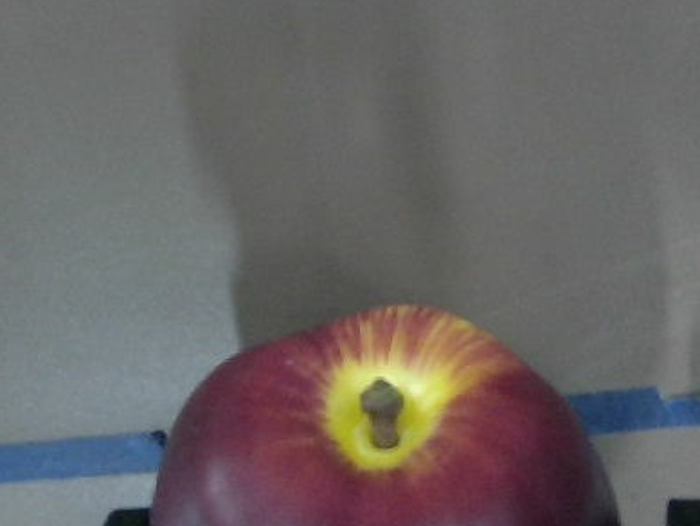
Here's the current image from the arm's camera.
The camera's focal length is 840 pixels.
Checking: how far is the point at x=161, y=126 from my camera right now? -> about 6.2 inches
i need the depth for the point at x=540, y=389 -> about 5.7 inches
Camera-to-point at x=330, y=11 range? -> about 5.8 inches
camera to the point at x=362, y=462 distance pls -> about 5.1 inches
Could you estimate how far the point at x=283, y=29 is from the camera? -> about 5.8 inches
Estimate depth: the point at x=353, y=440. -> about 5.2 inches
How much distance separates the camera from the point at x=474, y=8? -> about 5.7 inches
